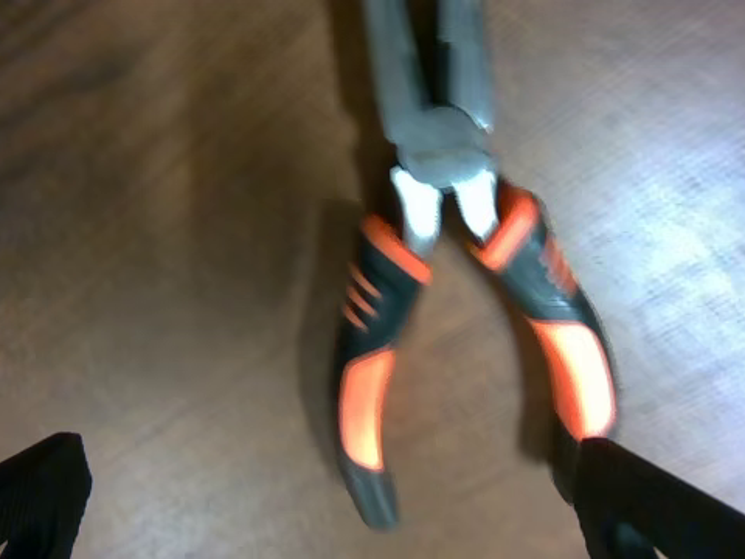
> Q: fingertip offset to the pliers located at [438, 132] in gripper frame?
right: 2.3 centimeters, then up: 5.5 centimeters, then forward: 3.6 centimeters
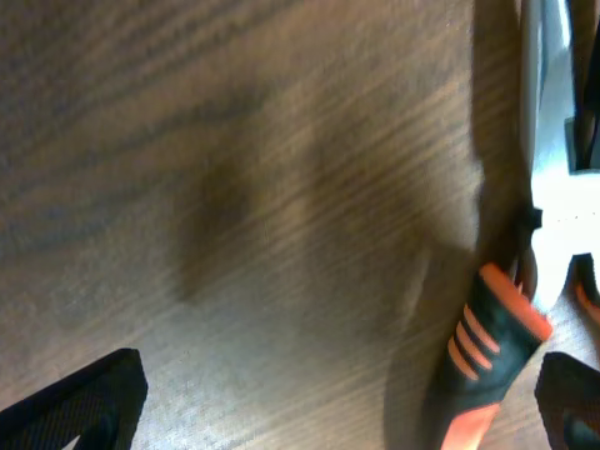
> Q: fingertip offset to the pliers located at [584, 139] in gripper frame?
right: 5.0 centimeters, then up: 5.3 centimeters, then forward: 1.0 centimeters
